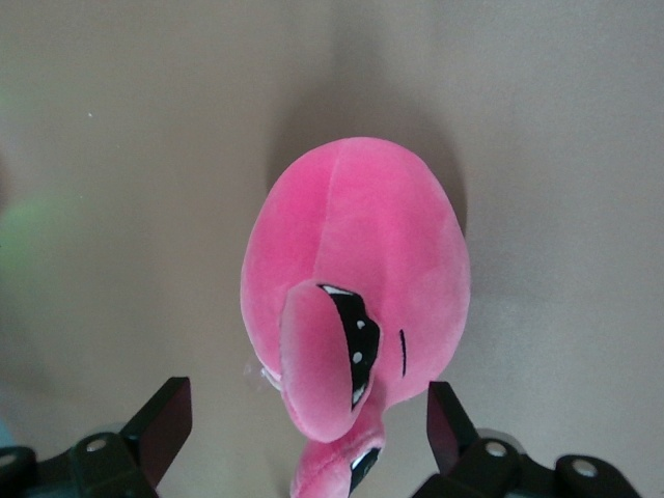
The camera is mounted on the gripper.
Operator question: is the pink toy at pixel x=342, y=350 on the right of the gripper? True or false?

true

